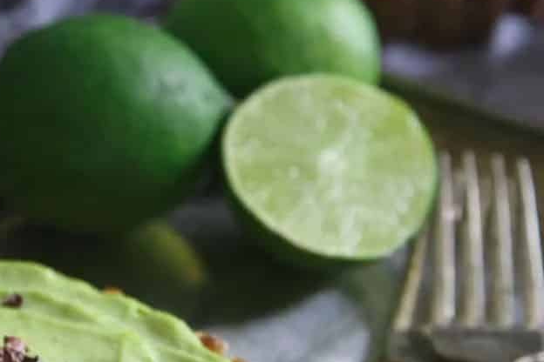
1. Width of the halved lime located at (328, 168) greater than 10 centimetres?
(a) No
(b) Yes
a
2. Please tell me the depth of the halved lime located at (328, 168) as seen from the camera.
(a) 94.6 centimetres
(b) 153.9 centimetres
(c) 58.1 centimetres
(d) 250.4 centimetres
c
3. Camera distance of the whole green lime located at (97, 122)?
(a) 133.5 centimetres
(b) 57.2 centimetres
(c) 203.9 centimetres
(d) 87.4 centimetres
b
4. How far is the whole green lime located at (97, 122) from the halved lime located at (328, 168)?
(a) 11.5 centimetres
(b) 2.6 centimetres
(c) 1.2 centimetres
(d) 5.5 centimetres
d
